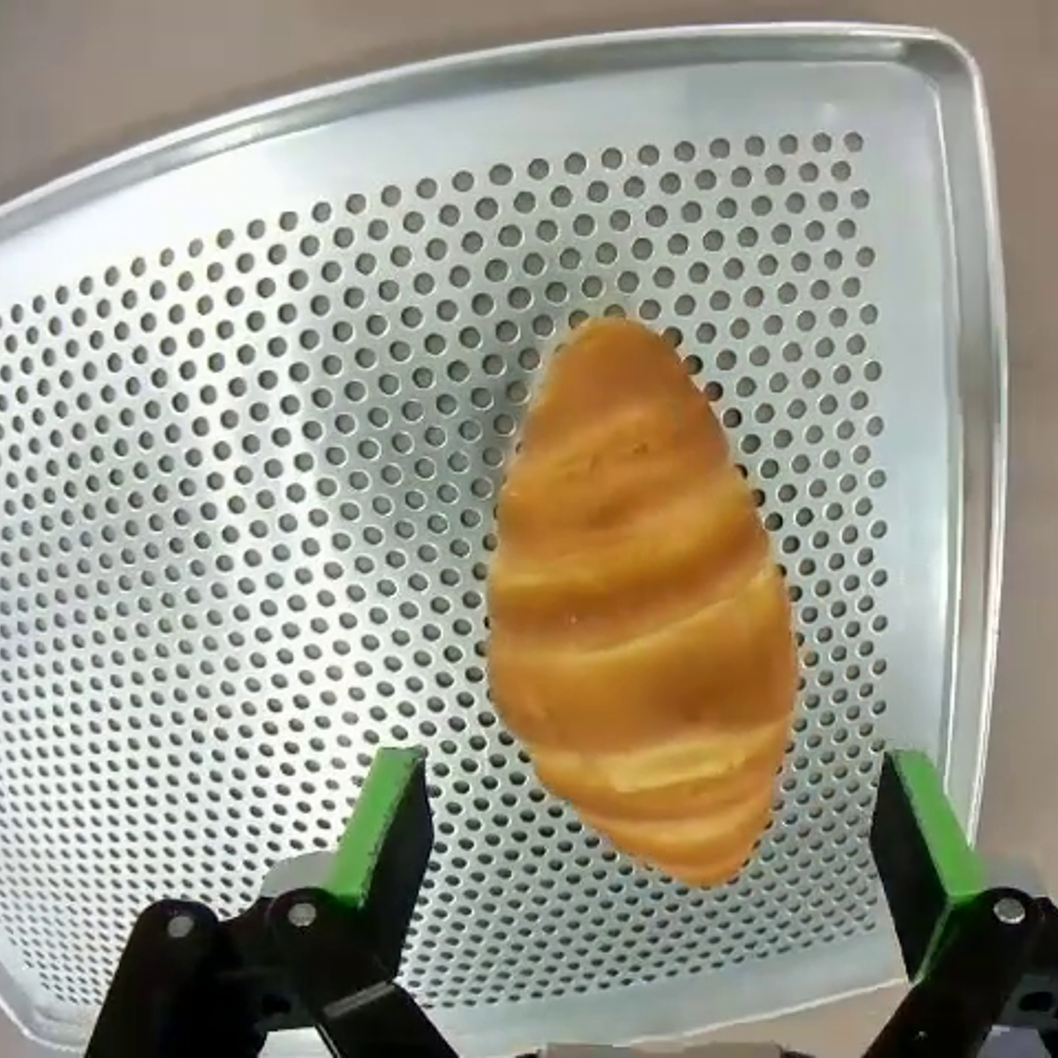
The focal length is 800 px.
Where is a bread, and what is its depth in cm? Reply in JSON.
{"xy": [640, 629], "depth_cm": 15.4}
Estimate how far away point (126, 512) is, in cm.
17.4
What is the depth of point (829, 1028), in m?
0.283
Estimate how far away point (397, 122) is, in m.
0.152
